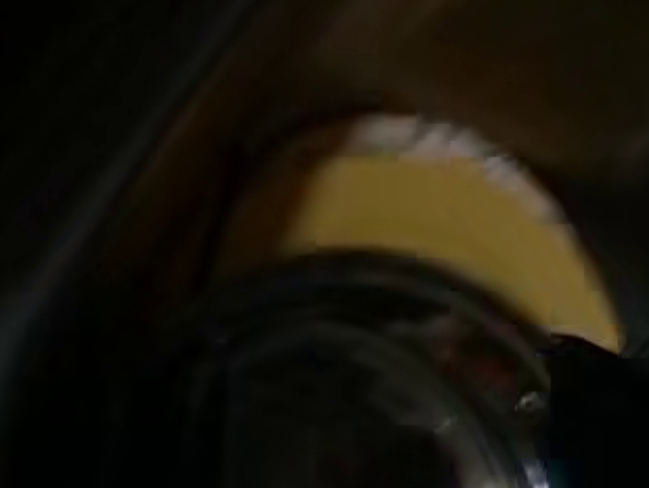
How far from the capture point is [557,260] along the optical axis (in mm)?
405

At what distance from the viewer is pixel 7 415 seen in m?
0.14

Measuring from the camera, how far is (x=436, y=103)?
0.42 m

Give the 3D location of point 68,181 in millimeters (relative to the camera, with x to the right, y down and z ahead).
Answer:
(-46, -11, 151)

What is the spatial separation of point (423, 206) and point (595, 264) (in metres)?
0.11

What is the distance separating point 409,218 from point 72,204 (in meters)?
0.25

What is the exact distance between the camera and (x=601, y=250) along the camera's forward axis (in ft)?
1.47

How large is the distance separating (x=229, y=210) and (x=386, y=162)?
0.09 m

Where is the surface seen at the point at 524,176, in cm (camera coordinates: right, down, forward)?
(10.0, -3.4, 42.6)

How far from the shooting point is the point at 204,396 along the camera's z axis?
9.2 centimetres

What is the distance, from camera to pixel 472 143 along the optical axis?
422 mm

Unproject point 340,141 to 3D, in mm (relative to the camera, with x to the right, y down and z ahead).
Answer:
(7, -47, 389)

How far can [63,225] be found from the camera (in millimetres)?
148

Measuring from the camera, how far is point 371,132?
0.40 meters

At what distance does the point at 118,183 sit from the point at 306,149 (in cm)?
22.6

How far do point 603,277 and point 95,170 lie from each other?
342mm

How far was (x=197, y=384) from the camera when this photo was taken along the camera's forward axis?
9.3cm
